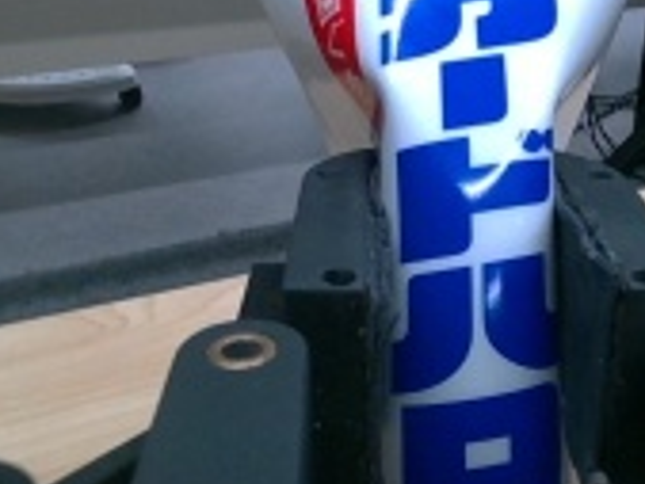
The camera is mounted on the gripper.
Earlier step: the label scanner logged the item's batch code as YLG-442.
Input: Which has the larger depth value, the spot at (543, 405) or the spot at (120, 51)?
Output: spot at (120, 51)
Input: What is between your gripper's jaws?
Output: A shiny white container with blue markings is between my gripper's jaws.
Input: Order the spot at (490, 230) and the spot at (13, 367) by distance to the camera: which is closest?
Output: spot at (490, 230)
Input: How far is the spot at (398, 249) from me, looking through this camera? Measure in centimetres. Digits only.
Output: 9.0
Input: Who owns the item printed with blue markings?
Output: I can't tell from the photo who owns it.
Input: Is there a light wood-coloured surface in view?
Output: Yes, there is a light wood-coloured surface at the lower left.
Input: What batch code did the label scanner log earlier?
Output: The label scanner logged the batch code YLG-442.
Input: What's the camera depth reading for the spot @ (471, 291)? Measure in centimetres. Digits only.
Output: 8.9
